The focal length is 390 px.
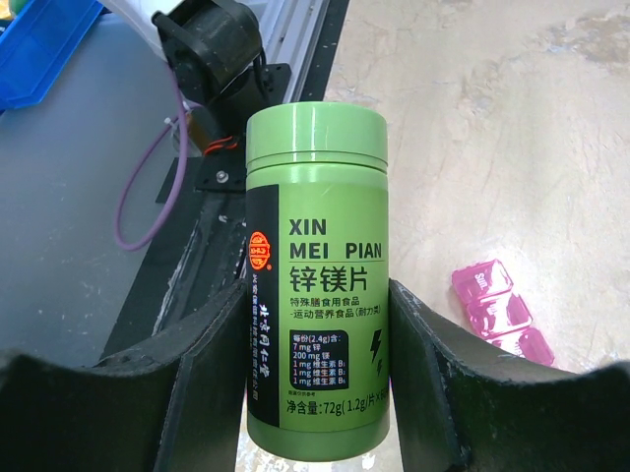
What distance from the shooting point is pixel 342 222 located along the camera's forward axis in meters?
0.111

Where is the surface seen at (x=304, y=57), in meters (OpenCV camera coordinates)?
(-0.024, -0.245, 0.511)

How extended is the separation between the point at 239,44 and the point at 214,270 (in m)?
0.211

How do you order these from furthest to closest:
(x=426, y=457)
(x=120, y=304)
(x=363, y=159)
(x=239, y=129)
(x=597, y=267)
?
1. (x=239, y=129)
2. (x=120, y=304)
3. (x=597, y=267)
4. (x=363, y=159)
5. (x=426, y=457)

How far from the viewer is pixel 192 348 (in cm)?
8.3

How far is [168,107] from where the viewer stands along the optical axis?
520 mm

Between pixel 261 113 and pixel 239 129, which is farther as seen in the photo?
pixel 239 129

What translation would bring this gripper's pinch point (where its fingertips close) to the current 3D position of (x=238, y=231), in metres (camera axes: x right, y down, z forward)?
(-0.084, -0.029, 0.245)

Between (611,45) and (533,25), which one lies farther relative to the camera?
(533,25)

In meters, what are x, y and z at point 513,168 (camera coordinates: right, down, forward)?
(0.176, -0.068, 0.356)

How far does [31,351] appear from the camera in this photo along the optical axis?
1.255 ft

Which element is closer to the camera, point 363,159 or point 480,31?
point 363,159

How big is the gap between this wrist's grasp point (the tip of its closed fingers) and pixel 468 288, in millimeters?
182

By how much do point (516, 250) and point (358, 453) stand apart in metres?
0.260

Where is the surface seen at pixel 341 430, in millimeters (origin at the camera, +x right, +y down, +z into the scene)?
(5, 54, 111)

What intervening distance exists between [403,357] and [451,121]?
345mm

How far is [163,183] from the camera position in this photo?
0.450m

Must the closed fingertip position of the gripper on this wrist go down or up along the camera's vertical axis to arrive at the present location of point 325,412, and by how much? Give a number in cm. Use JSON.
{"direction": "down", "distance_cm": 3.1}

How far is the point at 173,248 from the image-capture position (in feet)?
1.313

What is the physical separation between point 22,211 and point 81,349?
24.2 cm

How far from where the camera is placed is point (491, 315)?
0.911 ft

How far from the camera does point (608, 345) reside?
0.270m

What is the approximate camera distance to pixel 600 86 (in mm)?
376

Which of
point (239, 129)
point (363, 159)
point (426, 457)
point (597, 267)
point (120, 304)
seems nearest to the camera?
point (426, 457)

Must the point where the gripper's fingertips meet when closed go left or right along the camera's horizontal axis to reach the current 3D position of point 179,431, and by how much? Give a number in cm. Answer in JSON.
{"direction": "left", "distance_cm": 2.5}

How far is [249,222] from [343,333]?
0.148 ft
